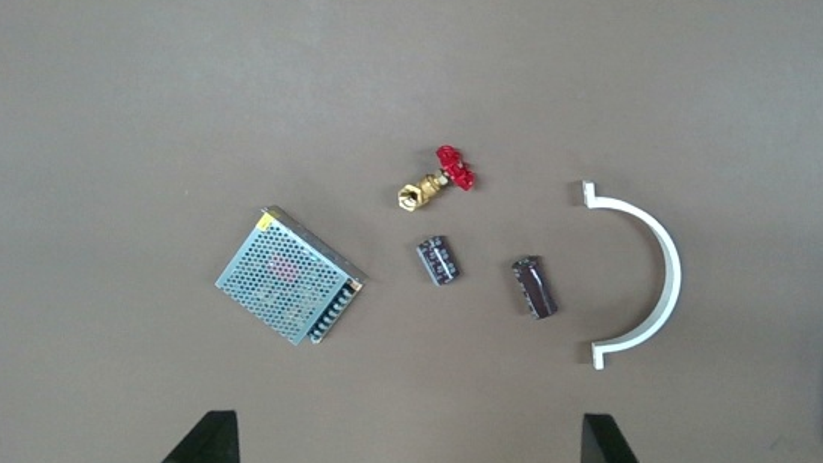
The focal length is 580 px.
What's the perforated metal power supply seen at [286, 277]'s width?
125 millimeters
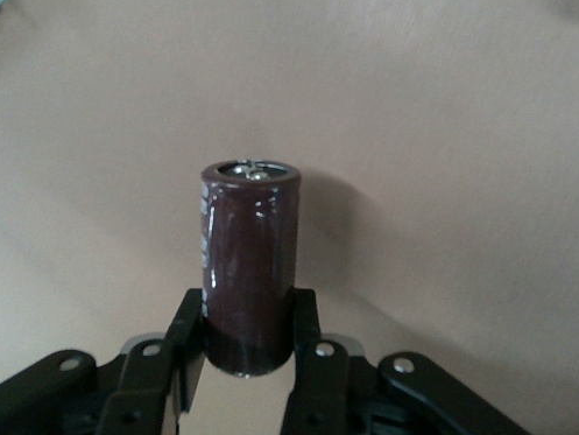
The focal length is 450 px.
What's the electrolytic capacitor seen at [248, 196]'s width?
27 millimeters
